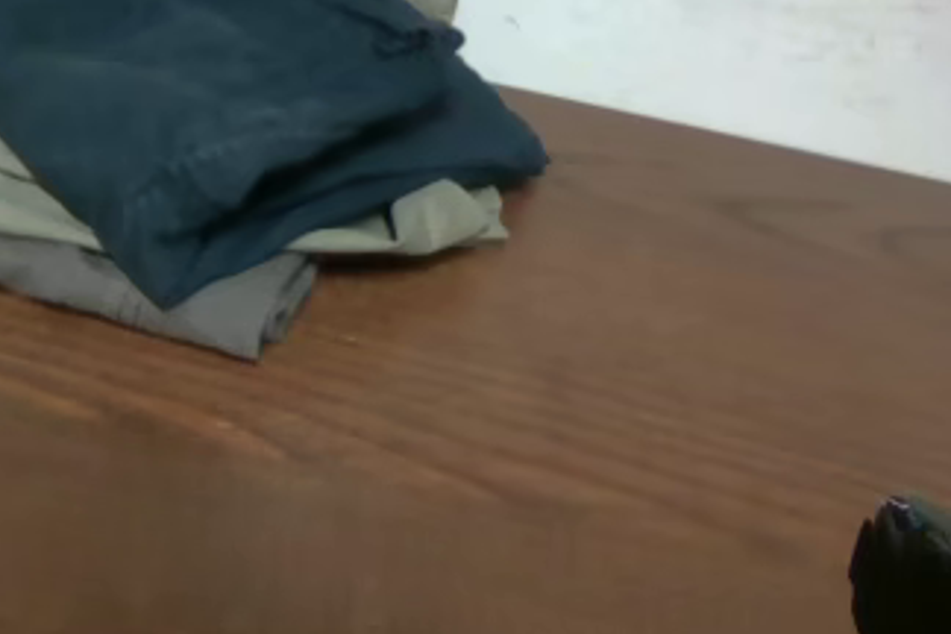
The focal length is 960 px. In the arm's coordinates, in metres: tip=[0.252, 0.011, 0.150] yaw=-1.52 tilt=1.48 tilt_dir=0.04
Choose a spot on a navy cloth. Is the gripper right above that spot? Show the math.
Navy cloth: at (186, 48)
Where the gripper would land: below the picture
Gap right in the picture ≈ -0.082 m
Gap up in the picture ≈ 0.328 m
Picture right, in the arm's axes = (cos(yaw), sin(yaw)) = (cos(-1.52), sin(-1.52)) = (0.051, -0.999)
Picture up, in the arm's axes = (-sin(yaw), cos(yaw)) = (0.999, 0.051)
Move = gap right × picture right + gap up × picture up = -0.082 × (0.051, -0.999) + 0.328 × (0.999, 0.051) = (0.323, 0.099) m
New position = tip + move = (0.252, 0.011) + (0.323, 0.099) = (0.575, 0.110) m
Distance to move = √(0.323² + 0.099²) = 0.338 m
Lined up (within 0.02 m)? 0.338 ≥ 0.02, so no
